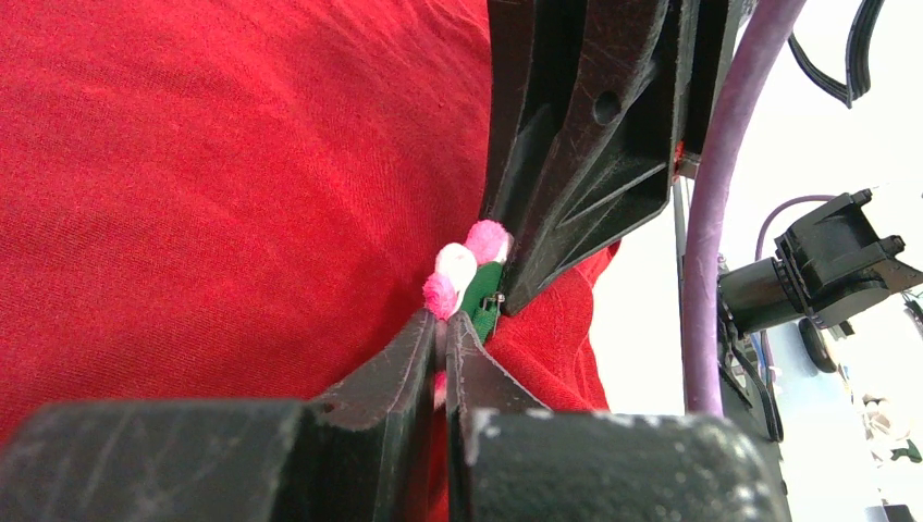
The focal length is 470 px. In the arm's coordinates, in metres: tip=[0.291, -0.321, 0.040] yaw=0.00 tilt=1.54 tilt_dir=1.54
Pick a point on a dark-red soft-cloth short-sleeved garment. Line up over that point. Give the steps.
Dark-red soft-cloth short-sleeved garment: at (245, 138)
Spot straight below the gripper: (442, 320)
Offset right in the picture ≈ -0.069 m
Offset up in the picture ≈ 0.051 m
Picture right, in the arm's axes = (cos(yaw), sin(yaw)) = (cos(0.00), sin(0.00)) = (1.000, 0.000)
Picture up, in the arm's axes = (-sin(yaw), cos(yaw)) = (0.000, 1.000)
Move = offset right · picture right + offset up · picture up = -0.069 · (1.000, 0.000) + 0.051 · (0.000, 1.000) = (-0.069, 0.051) m
Target = tip + move = (0.291, -0.321) + (-0.069, 0.051) = (0.222, -0.270) m
Distance to move = √((-0.069)² + 0.051²) = 0.086 m
Lined up already (within 0.02 m)? 0.086 ≥ 0.02, so no
